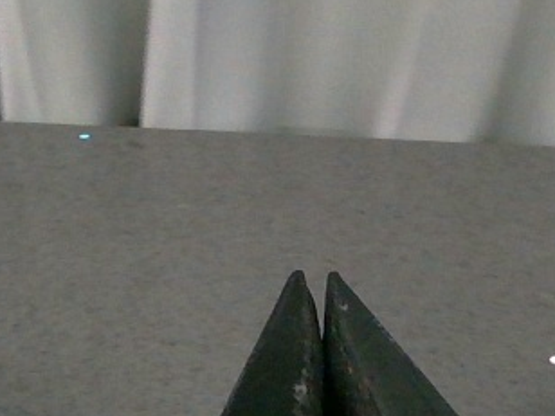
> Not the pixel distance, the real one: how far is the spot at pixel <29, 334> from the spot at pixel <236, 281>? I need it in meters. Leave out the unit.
0.134
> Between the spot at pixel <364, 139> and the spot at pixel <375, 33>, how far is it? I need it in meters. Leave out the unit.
0.094
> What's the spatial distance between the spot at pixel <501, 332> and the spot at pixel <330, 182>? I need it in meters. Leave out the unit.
0.179
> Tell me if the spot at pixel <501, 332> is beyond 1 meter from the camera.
no
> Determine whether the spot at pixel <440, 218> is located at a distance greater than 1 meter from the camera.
no
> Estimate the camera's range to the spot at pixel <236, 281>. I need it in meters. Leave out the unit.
0.480
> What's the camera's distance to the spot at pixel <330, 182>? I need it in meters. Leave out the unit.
0.575
